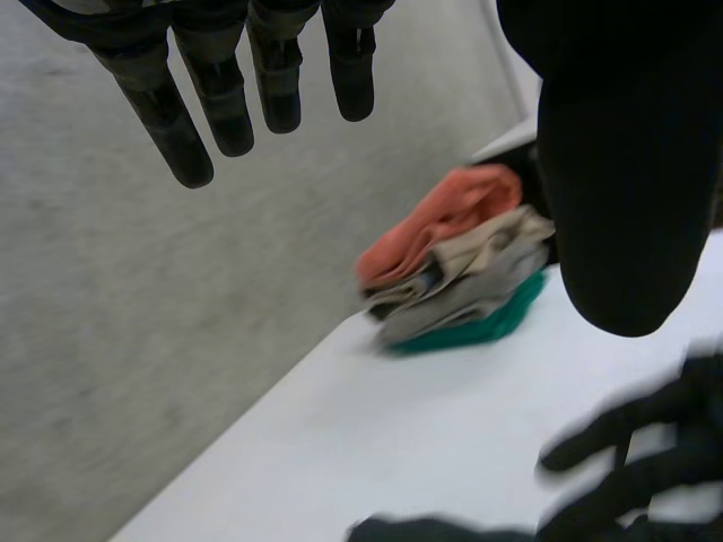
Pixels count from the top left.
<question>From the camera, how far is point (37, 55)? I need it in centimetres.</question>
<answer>58.9 centimetres.</answer>
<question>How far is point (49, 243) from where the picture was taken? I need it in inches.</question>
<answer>21.7 inches.</answer>
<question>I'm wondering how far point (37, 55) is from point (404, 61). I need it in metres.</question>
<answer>1.114 metres.</answer>
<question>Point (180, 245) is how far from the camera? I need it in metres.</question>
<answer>0.693 metres.</answer>
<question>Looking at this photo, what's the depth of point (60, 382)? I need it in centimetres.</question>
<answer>53.1 centimetres.</answer>
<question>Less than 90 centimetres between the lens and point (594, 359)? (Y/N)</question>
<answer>Y.</answer>
